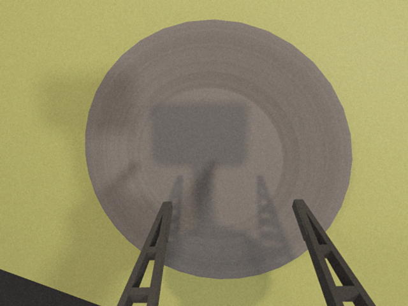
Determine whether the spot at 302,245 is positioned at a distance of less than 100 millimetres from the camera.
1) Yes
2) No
2)
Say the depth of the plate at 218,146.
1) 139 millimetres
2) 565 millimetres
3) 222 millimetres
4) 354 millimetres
3)
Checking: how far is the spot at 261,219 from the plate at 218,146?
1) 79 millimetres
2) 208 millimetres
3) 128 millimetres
1)
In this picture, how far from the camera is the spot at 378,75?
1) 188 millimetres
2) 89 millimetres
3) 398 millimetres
1)
